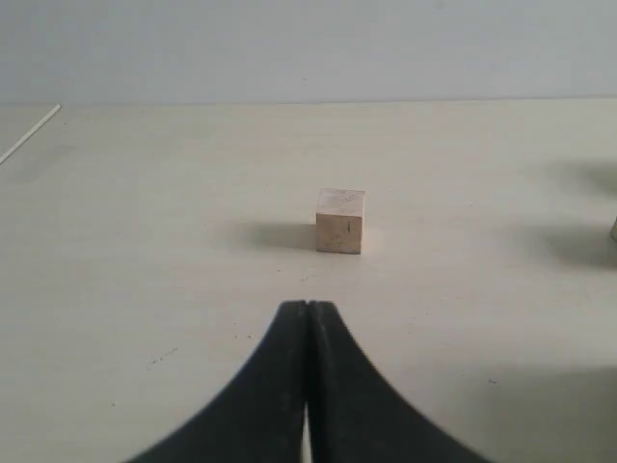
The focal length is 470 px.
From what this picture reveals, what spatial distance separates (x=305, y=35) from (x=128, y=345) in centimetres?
44.0

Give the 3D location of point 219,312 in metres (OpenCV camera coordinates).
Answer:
(-0.064, 0.075, 0.348)

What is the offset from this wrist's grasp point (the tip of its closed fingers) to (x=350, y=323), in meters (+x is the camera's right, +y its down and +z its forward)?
(0.029, 0.048, 0.216)

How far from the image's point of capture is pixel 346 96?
65.8 cm

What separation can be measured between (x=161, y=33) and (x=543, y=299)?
20.79 inches

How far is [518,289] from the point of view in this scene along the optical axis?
356mm

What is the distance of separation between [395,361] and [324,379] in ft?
0.802

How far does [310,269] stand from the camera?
15.01 inches

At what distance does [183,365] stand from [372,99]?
46.5cm

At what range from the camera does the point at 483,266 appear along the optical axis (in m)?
0.377

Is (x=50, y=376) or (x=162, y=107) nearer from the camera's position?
(x=50, y=376)

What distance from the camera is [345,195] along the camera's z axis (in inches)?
15.56

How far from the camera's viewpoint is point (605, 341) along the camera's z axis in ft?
1.036

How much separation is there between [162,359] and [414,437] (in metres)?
0.283

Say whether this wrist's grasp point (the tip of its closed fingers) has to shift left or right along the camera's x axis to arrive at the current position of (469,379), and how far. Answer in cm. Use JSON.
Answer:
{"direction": "right", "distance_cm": 9.9}

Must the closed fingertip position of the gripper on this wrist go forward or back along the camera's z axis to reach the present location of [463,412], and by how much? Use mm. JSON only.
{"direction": "forward", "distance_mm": 160}

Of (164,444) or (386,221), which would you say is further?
(386,221)

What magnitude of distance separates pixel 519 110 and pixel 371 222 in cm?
30.7

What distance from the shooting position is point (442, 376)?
299 mm

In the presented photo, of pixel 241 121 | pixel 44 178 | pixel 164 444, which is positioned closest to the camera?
pixel 164 444

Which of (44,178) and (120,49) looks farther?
(120,49)

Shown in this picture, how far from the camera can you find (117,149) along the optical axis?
0.561m

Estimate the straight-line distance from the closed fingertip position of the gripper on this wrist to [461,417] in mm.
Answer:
201

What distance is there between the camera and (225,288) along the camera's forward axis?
0.367 meters

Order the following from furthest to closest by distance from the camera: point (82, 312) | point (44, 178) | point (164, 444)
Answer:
point (44, 178)
point (82, 312)
point (164, 444)

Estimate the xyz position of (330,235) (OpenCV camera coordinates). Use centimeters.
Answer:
(1.9, 2.1, 38.8)

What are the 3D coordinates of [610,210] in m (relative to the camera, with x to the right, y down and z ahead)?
(0.272, 0.001, 0.429)
